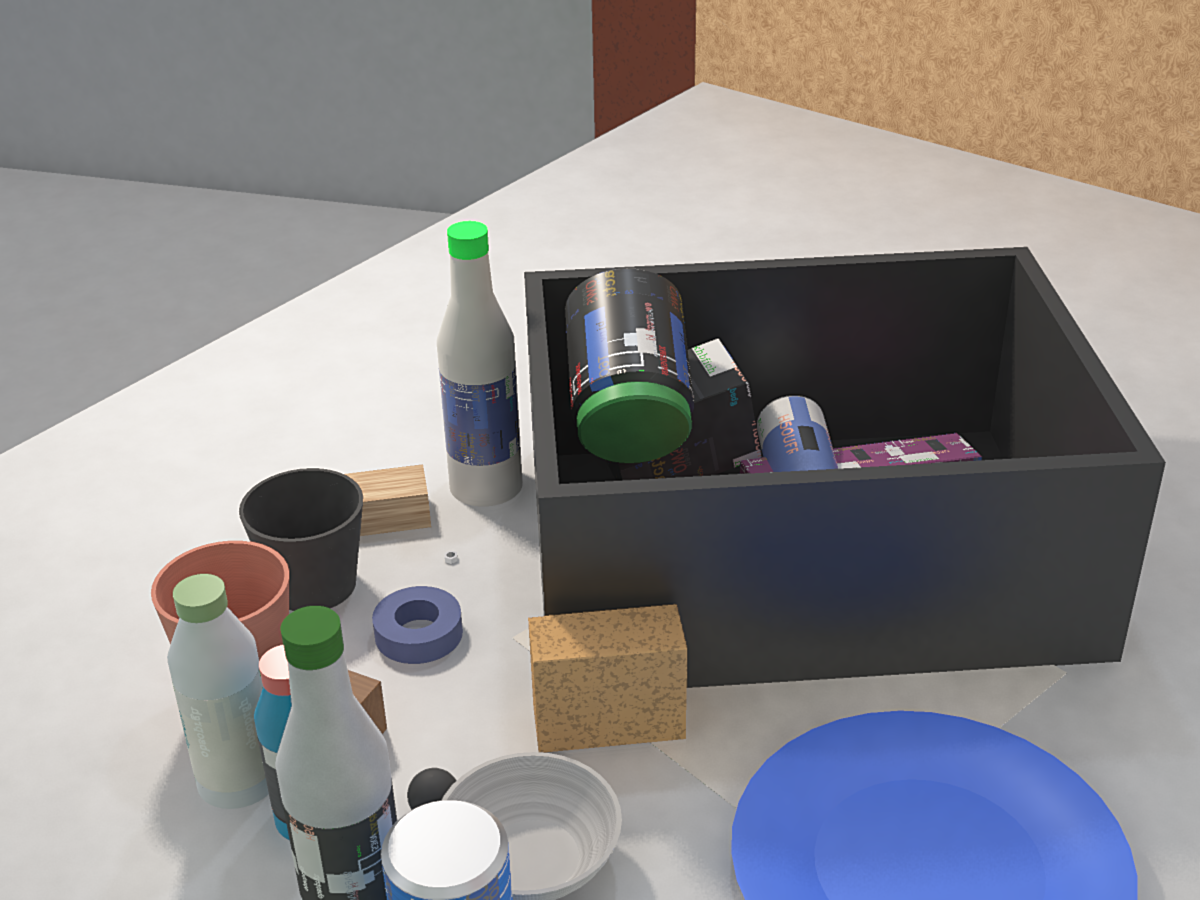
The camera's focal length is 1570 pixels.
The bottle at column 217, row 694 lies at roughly 3.1 ft from the camera.
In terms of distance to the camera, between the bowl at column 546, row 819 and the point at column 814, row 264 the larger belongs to the point at column 814, row 264.
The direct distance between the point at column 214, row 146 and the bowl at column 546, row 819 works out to 10.0 ft.
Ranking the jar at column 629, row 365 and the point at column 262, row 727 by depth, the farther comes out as the jar at column 629, row 365.
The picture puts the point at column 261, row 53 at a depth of 11.7 ft.
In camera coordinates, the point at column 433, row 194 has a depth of 12.0 ft.
